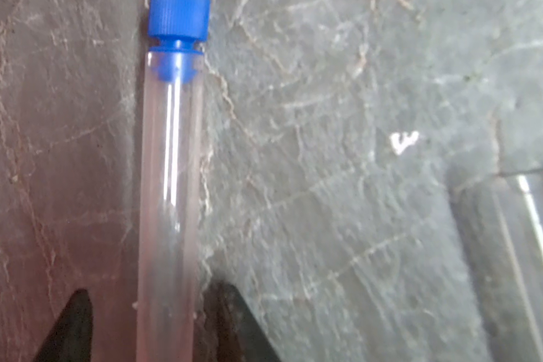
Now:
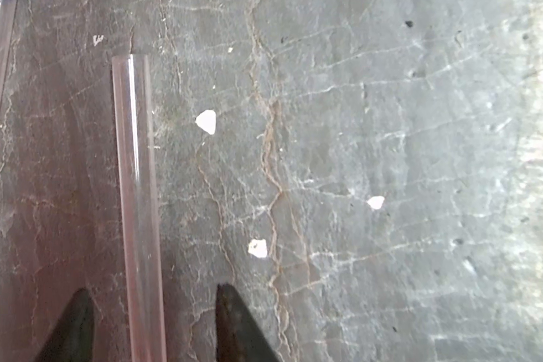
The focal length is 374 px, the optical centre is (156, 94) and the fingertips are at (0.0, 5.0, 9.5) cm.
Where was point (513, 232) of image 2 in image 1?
out of view
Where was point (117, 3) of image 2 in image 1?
[441, 64]
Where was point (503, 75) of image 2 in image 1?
out of view
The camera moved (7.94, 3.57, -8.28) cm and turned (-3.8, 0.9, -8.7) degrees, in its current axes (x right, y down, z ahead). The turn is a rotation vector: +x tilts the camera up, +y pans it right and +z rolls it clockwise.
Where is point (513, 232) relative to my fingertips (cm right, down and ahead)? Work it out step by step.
In image 1: out of view, so can't triangulate
Depth ≈ 11.5 cm
Right of the camera ≈ 11.1 cm
Down from the camera ≈ 4.0 cm
Offset = (right, down, depth) - fingertips = (11.1, 4.0, 11.5) - (0.0, 5.0, 9.5) = (11.1, -1.0, 2.0) cm
Between the fingers? no
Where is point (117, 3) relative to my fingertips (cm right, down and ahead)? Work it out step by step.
In image 1: (441, 64)
Lens distortion: small
Without the rotation = (441, 64) rotated by (3.8, -0.9, 8.7) degrees = (436, 82)
Parallax in x = 436 - 117 = 319 px
Pixels from centre = 436 - 156 = 280 px
Depth = (focal length × move right - pixels from centre × move ahead) / parallax = (374 × 7.94 - 280 × (-8.28)) / 319 = (2969.56 - (-2318.4)) / 319 = 5287.96 / 319 = 16.6 cm
Right of the camera ≈ -1.7 cm
Down from the camera ≈ -3.8 cm
Offset = (right, down, depth) - fingertips = (-1.7, -3.8, 16.6) - (0.0, 5.0, 9.5) = (-1.7, -8.8, 7.1) cm
Between the fingers? no
